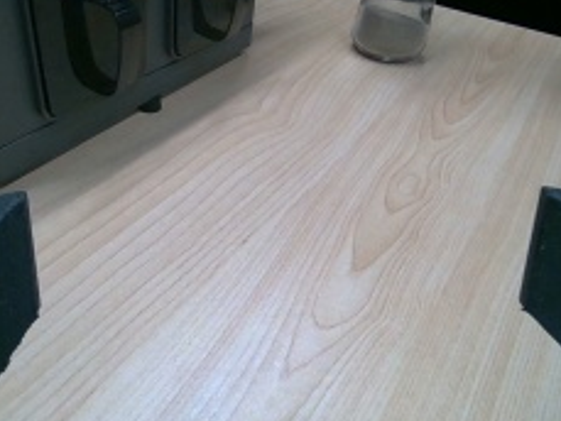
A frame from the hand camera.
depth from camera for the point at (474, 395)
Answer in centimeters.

22.0 cm

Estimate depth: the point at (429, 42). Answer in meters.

0.551 m

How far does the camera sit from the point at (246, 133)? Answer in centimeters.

35.8 cm

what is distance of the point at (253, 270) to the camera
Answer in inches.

10.0 in

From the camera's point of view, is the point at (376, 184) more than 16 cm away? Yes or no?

Yes

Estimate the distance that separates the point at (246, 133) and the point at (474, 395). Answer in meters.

0.210 m

